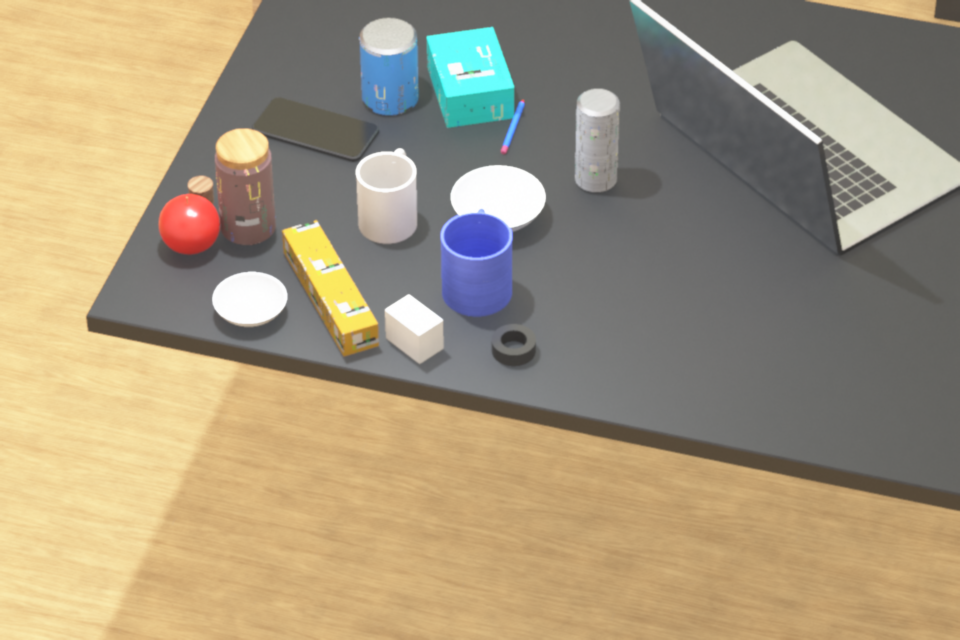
**How far is the box at [330, 288] from where the picture was taken, in m? Just the number.**
3.71

**Distance, the cylinder at [201, 188] to the box at [330, 288], in m? Just the number.**
0.26

**Guess how far the mug at [387, 197] is from the lens. Answer in m. Just the number.**
3.78

**need distance the mug at [387, 197] to point [415, 182]
Answer in m. Just the number.**
0.05

**How far into the scene is the cylinder at [201, 188], counting from the camera, in m? Just the number.**
3.86

**For this image, determine the depth of point [415, 182]. Answer in m. Just the number.**
3.80

**Point [890, 51] — depth, in m? Just the number.**
4.10

